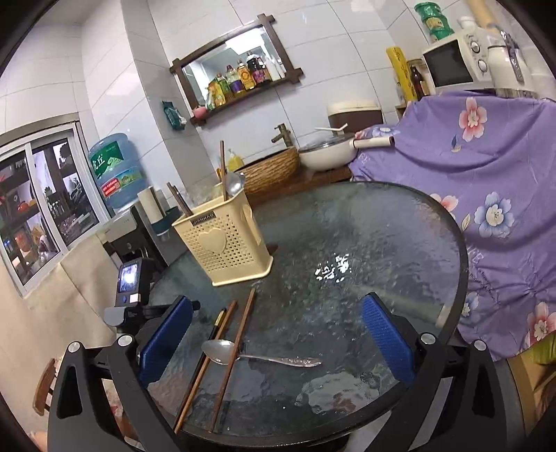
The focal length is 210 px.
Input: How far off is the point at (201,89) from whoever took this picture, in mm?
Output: ~1125 mm.
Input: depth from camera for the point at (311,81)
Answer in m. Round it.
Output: ~1.04 m.
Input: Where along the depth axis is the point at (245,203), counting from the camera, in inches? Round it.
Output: ~15 in.
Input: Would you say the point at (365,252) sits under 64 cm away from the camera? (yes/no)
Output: Yes.
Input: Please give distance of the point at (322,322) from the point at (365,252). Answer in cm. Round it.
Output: ~15 cm.
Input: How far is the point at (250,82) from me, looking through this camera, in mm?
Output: ~1006 mm.
